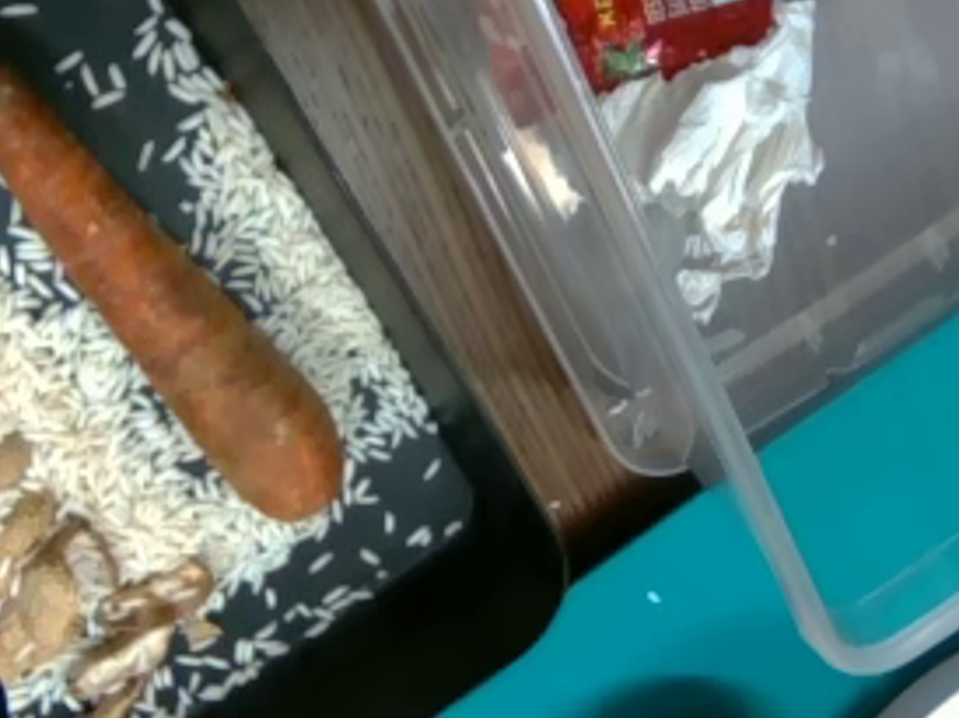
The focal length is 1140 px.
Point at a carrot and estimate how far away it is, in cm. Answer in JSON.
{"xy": [232, 383], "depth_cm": 24.4}
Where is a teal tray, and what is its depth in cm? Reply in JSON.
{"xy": [673, 646], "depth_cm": 35.5}
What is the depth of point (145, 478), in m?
0.266
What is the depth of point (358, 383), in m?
0.282
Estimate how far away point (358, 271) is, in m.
0.273
